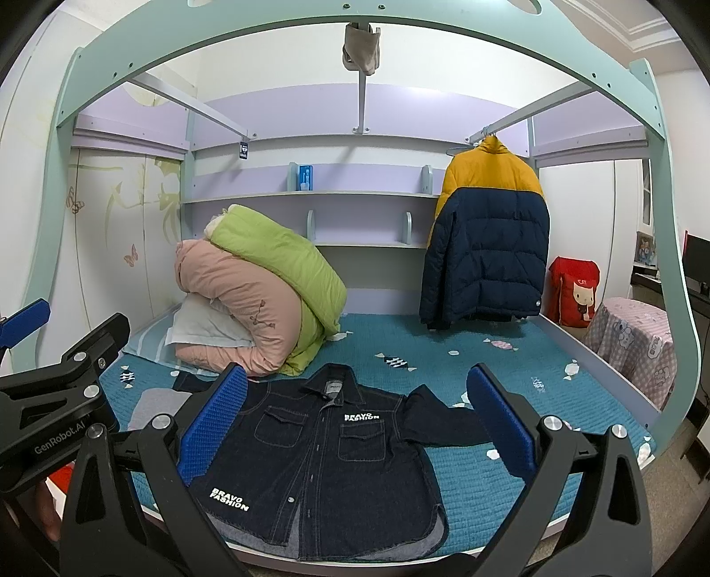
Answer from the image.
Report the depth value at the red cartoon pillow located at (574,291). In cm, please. approx. 120.3 cm
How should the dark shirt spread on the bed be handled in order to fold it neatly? Smooth it flat, then fold sleeves inward
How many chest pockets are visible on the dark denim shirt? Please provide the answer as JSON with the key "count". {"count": 2}
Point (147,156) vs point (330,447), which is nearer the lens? point (330,447)
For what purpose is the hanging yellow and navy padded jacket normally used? Keeping the wearer warm
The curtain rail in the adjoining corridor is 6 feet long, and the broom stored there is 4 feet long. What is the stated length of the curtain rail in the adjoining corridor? The curtain rail is stated to be 6 feet long.
